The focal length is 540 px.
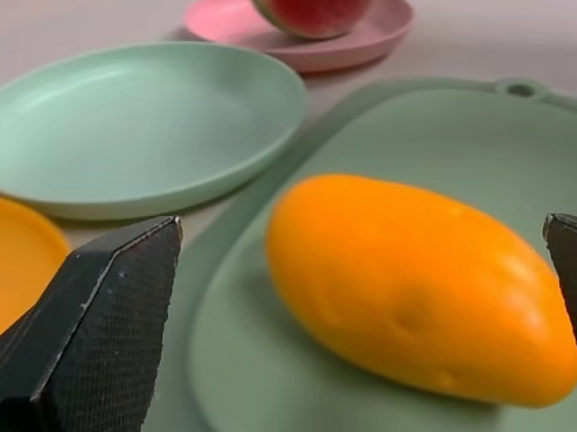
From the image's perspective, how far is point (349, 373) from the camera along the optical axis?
0.593 ft

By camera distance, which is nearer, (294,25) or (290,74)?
(290,74)

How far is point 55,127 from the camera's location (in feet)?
1.10

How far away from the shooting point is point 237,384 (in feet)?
0.59

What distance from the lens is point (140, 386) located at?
8.1cm

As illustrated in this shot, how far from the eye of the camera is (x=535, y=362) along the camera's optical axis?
0.458ft

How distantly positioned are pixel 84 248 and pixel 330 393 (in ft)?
0.38

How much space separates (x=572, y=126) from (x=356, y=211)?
0.20 m

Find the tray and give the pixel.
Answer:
[562,171]

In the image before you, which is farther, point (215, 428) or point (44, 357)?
point (215, 428)

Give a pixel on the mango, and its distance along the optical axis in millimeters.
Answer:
[424,285], 147 millimeters

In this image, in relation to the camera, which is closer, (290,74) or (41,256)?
(41,256)

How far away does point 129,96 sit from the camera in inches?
14.35

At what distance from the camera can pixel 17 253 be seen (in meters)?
0.23

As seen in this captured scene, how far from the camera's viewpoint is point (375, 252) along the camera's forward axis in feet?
0.51

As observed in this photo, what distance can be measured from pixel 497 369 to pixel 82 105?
0.31 meters

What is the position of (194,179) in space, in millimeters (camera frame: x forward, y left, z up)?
(280, 48, 19)

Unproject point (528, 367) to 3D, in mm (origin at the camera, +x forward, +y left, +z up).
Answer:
(140, -63, -40)
